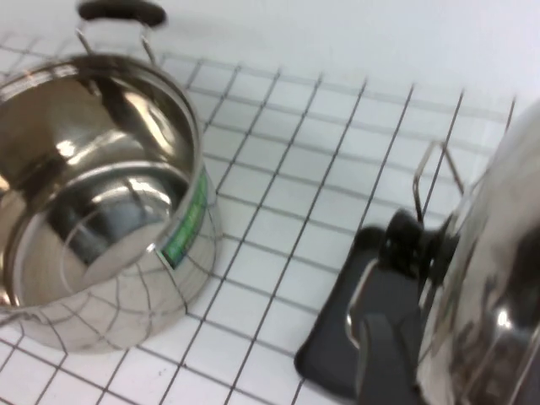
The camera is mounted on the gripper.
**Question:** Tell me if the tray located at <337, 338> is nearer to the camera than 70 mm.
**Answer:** no

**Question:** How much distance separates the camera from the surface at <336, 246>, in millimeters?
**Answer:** roughly 456 mm

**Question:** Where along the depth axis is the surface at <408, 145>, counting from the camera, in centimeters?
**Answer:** roughly 49.9 cm

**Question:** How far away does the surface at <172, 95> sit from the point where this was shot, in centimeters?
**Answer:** roughly 40.9 cm

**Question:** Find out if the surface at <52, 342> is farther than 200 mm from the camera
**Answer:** yes

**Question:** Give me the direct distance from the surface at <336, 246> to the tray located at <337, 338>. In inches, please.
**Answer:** roughly 14.1 in

